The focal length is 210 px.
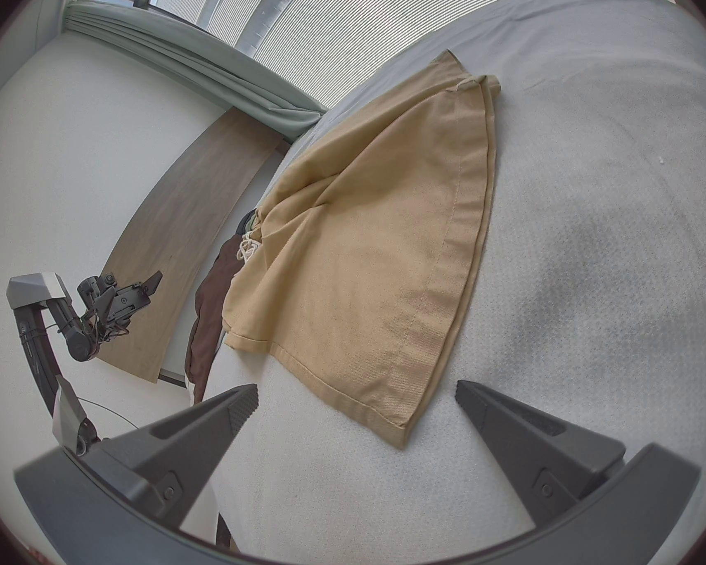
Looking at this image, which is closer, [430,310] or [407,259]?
[430,310]

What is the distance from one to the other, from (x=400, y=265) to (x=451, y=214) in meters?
0.04

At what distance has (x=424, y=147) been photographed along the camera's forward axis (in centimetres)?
14.1

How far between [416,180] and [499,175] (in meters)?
0.06

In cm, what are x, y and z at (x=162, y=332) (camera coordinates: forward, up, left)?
(68.6, -20.6, 77.5)

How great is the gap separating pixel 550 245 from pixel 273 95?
1.40m

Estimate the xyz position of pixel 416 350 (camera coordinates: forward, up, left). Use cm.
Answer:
(9.8, -3.3, -3.1)

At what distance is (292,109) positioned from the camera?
964 mm

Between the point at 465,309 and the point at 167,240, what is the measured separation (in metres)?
1.10

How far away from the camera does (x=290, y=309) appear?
216 millimetres

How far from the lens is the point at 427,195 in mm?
136

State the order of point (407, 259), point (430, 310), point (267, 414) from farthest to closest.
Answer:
point (267, 414) → point (407, 259) → point (430, 310)

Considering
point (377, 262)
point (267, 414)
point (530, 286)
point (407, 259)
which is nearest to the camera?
point (530, 286)

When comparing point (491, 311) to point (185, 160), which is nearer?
point (491, 311)

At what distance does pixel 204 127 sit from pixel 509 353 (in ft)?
4.93

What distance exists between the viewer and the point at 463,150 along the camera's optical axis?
11.7 cm

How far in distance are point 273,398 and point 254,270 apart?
20.1cm

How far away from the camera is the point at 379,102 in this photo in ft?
0.78

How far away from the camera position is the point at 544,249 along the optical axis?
0.07 meters

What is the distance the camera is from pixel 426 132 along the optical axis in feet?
0.45

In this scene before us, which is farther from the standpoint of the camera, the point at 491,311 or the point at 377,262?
the point at 377,262

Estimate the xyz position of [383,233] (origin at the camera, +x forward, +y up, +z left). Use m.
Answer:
(0.156, 0.036, -0.023)

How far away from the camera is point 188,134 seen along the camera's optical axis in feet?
2.72
